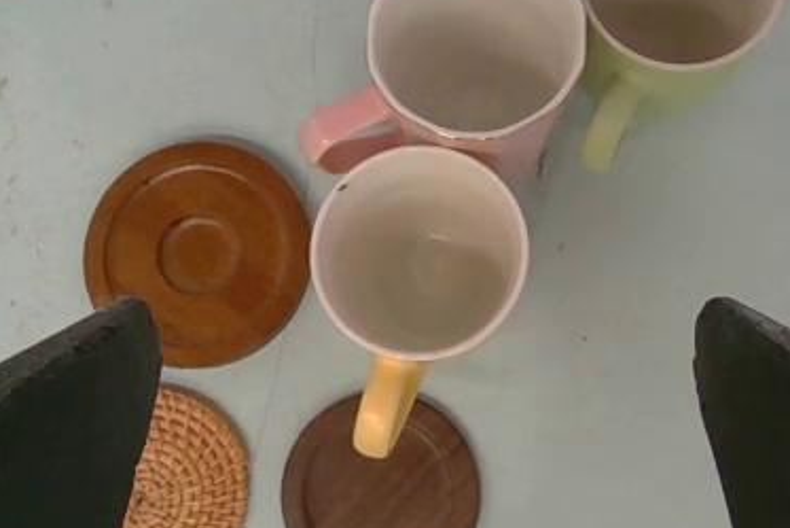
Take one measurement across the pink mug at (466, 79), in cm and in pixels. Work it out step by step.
Real size ≈ 7.9 cm
Edge pixels: (369, 31), (554, 123)
Size in the image = √((554 − 369)² + (123 − 31)²) = 207 px
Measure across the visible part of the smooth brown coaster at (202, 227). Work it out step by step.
Real size ≈ 11.0 cm
Edge pixels: (115, 180), (287, 321)
Size in the image = √((287 − 115)² + (321 − 180)²) = 222 px
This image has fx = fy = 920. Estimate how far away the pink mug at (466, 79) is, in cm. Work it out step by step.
Depth = focal length × real size / size in the image = 920 × 7.9 / 207 = 35.1 cm
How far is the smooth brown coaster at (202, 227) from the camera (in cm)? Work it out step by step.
Depth = focal length × real size / size in the image = 920 × 11.0 / 222 = 45.6 cm
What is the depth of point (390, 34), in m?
0.36
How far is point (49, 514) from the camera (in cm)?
10.9
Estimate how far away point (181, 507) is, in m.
0.41
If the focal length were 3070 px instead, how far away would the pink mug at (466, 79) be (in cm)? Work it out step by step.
Depth = focal length × real size / size in the image = 3070 × 7.9 / 207 = 117.2 cm
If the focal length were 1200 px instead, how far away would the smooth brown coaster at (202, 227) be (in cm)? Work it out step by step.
Depth = focal length × real size / size in the image = 1200 × 11.0 / 222 = 59.5 cm
